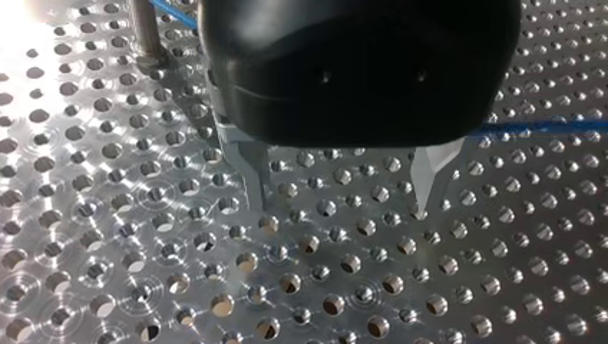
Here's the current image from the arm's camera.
The worktop at (145, 237) is at a depth of 18.3 centimeters.
The spot at pixel (250, 324) is at a depth of 17.1 centimeters.
The segment joining the spot at pixel (551, 171) and the worktop at (145, 237) has a length of 20.7 centimeters.
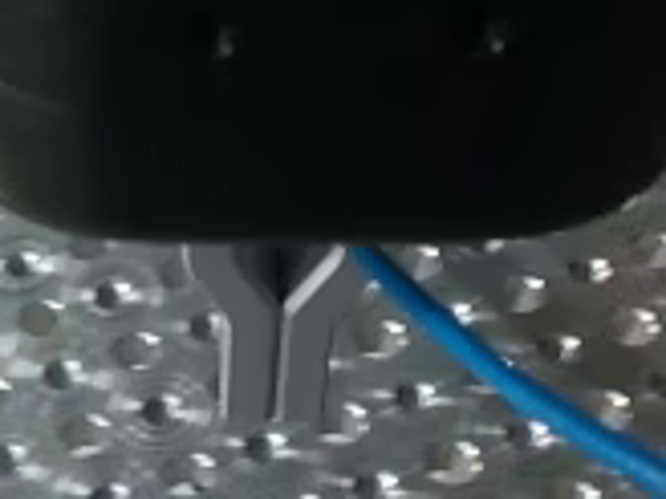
The spot at pixel (164, 460) is at a depth of 20.7 centimeters.
The spot at pixel (428, 468) is at a depth of 21.0 centimeters.
The segment joining the spot at pixel (566, 456) and the spot at pixel (184, 379) has a length of 6.7 centimeters.
